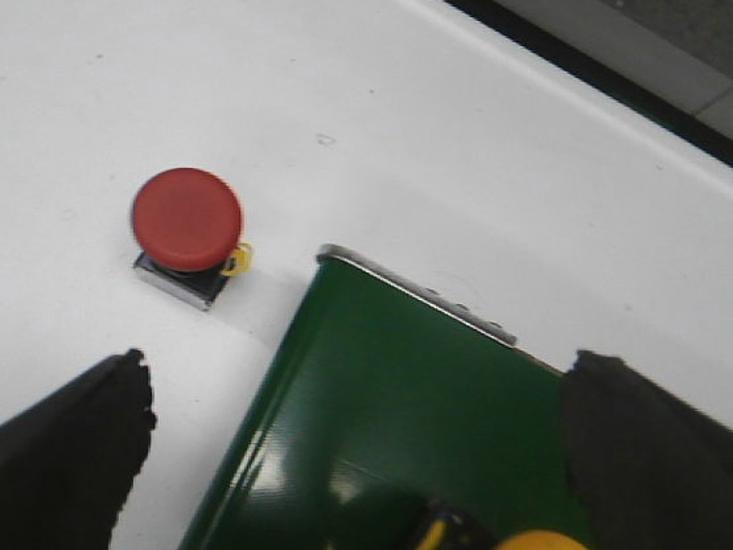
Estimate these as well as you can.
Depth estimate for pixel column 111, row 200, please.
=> 29.7 centimetres.
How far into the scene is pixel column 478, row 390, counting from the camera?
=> 24.7 centimetres.
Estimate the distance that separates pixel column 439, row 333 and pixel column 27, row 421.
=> 17.6 centimetres.
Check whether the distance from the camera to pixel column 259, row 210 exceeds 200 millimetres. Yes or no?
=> Yes.
